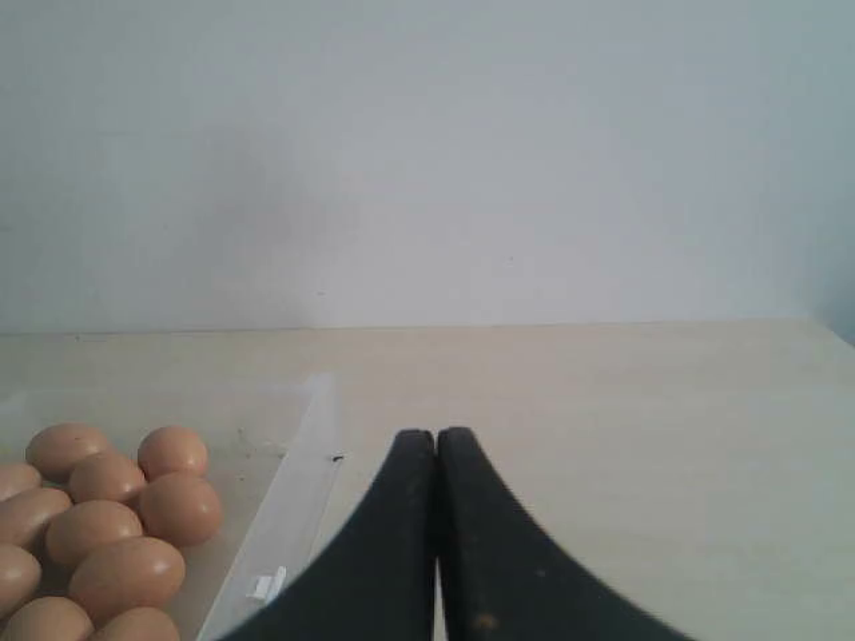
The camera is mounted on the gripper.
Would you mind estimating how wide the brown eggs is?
0.030 metres
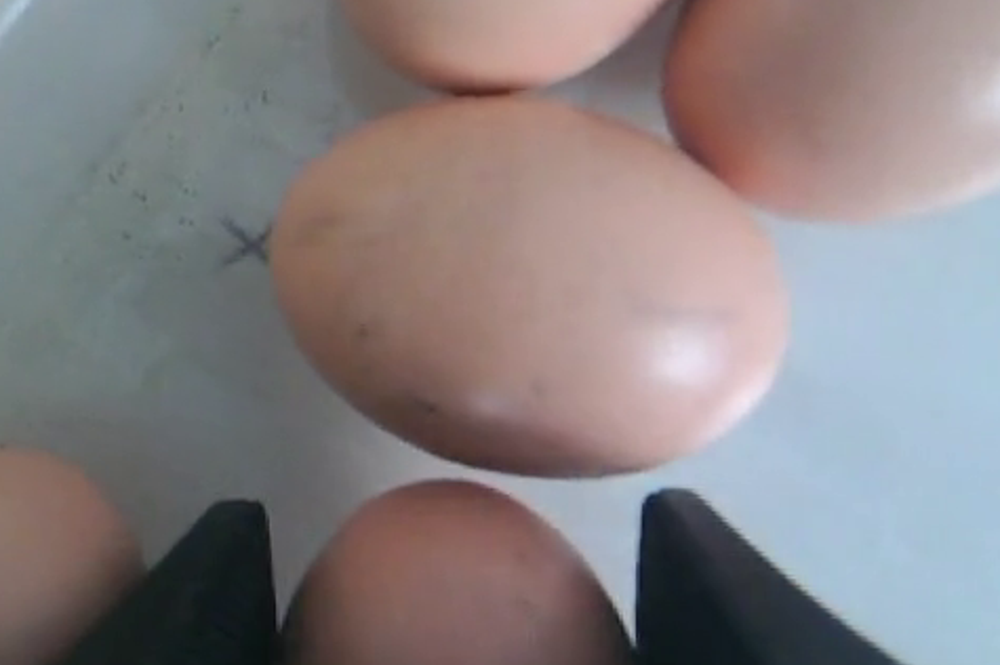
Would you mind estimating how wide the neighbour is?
0.040 metres
